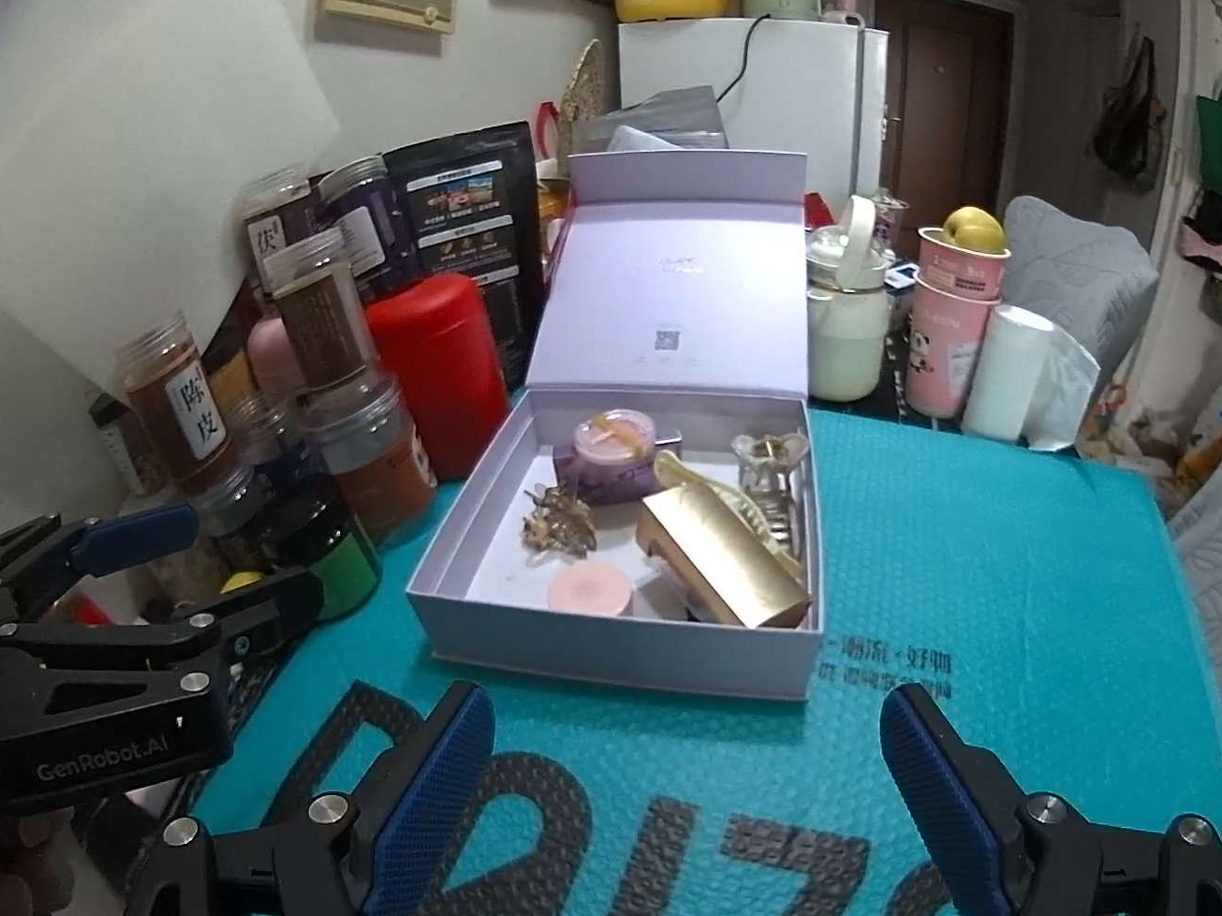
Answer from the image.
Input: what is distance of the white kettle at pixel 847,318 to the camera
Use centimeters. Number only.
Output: 47.2
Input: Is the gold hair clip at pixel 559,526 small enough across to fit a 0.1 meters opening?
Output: Yes.
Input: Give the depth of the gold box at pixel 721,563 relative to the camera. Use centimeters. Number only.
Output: 30.2
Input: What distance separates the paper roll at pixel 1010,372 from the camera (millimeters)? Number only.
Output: 446
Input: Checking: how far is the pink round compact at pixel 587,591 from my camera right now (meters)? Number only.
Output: 0.330
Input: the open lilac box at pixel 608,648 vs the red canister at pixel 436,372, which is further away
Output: red canister
